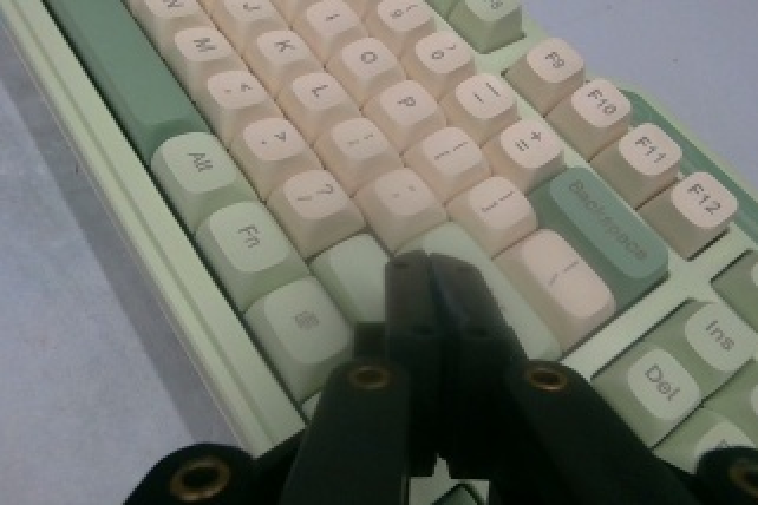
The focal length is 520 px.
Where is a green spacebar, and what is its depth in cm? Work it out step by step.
Position in the image: (157, 112)
Edges: (97, 84), (154, 49)
Size in the image = sqrt((154 - 97)^2 + (84 - 49)^2) = 67 px
Real size: about 1.7 cm
Distance from the camera = focal length * real size / size in the image = 520 * 1.7 / 67 = 13.2 cm
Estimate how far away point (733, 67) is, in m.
0.238
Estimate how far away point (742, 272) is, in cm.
12.6
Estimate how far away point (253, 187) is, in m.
0.124
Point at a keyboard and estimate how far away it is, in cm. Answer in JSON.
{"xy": [312, 135], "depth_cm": 13.2}
